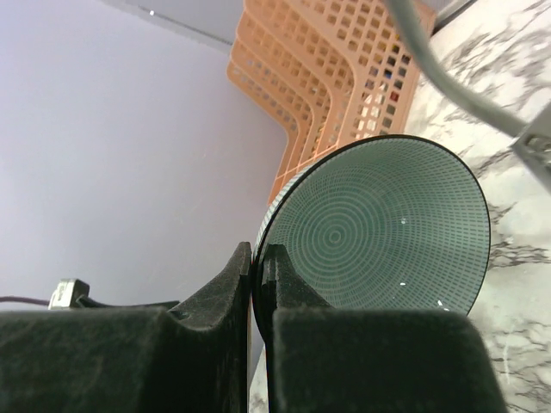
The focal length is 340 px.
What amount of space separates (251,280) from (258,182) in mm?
664

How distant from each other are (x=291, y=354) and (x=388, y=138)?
4.62 inches

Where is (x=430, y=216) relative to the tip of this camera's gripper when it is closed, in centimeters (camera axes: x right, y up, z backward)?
(8.2, 1.4, -1.7)

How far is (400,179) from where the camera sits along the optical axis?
15.8 centimetres

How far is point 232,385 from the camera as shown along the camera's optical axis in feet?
0.214

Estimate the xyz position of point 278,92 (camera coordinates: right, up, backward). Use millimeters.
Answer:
(3, 230, -674)

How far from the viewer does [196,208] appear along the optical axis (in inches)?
29.02

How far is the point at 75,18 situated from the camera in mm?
700

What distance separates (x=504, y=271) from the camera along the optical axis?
25.6cm

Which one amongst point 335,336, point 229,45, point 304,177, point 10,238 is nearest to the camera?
point 335,336

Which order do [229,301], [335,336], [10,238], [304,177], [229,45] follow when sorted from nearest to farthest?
[335,336]
[229,301]
[304,177]
[10,238]
[229,45]

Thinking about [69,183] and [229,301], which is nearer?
[229,301]

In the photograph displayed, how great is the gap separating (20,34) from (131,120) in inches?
10.36

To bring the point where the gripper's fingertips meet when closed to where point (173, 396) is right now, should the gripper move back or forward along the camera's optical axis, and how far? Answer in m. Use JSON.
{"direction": "back", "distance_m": 0.113}

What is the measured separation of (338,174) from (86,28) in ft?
2.578

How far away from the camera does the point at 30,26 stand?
0.675 meters

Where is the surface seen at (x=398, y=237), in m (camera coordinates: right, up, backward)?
(0.063, -0.015, -0.175)

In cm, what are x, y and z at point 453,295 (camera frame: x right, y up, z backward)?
(8.5, -4.2, -16.3)

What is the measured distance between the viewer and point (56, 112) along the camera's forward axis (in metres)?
0.674

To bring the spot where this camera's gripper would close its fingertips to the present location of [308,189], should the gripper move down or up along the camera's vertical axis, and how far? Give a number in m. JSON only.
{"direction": "up", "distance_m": 0.026}

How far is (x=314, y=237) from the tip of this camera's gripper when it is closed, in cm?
3.1

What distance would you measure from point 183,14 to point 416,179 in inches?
29.15

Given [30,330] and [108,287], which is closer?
[30,330]

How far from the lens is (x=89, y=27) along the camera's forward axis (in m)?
0.705

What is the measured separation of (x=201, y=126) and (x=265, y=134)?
0.145 metres

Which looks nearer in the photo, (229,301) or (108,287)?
(229,301)

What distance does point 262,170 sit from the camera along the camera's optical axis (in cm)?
78.1
